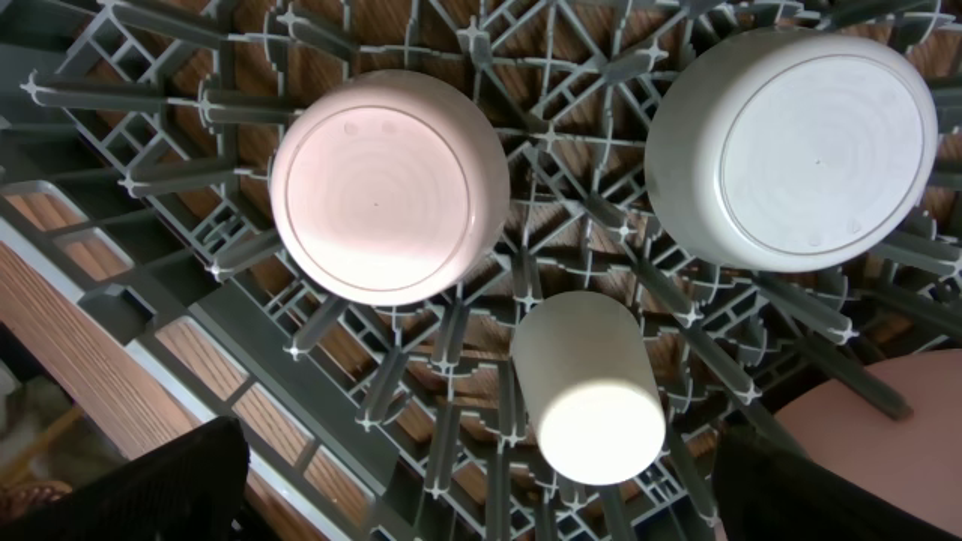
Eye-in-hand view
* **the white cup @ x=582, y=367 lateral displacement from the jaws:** 45 mm right
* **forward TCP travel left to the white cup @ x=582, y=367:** 105 mm
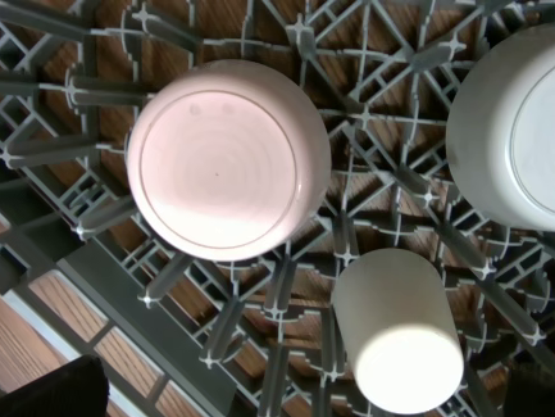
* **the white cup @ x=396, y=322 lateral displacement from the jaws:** 46 mm right
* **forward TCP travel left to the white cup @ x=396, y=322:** 98 mm
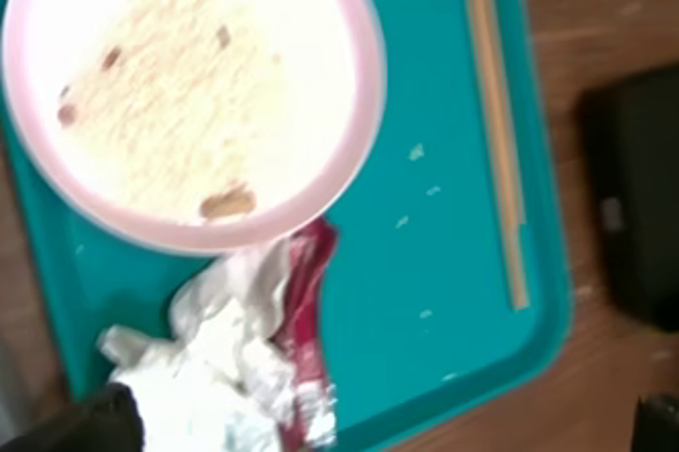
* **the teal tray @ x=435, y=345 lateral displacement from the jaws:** 29 mm right
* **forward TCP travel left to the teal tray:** 258 mm
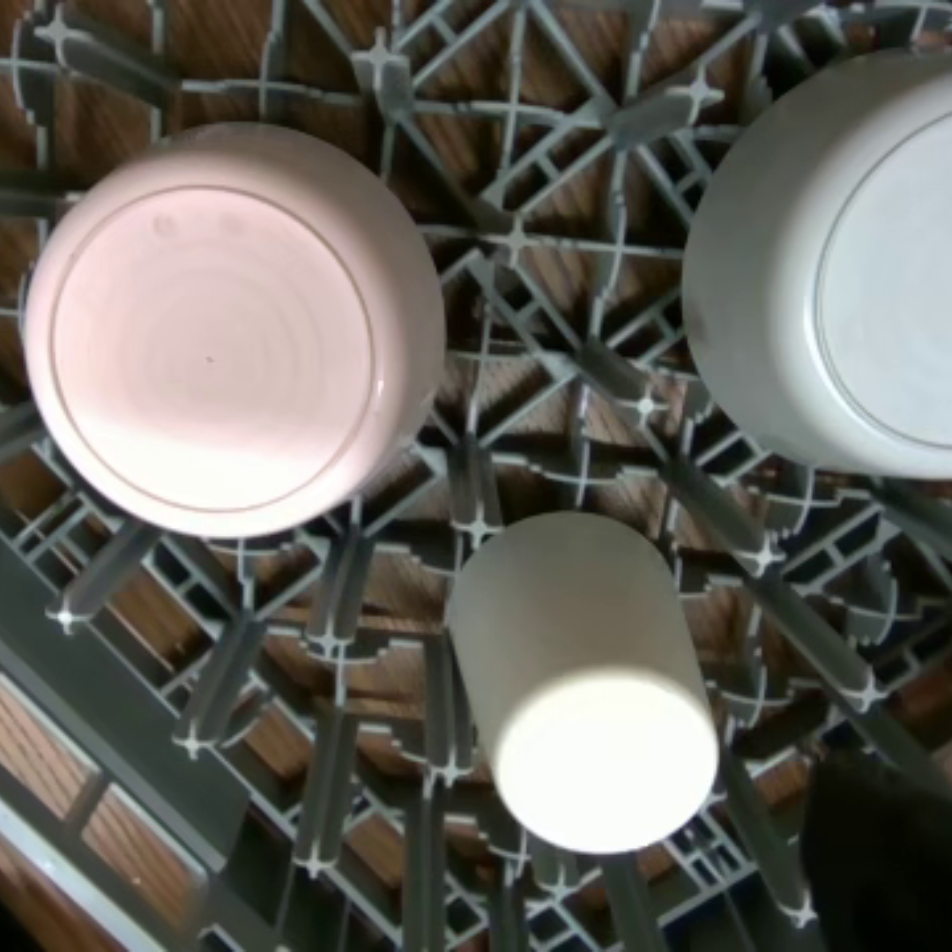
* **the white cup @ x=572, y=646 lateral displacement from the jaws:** 45 mm right
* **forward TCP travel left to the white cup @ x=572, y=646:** 105 mm
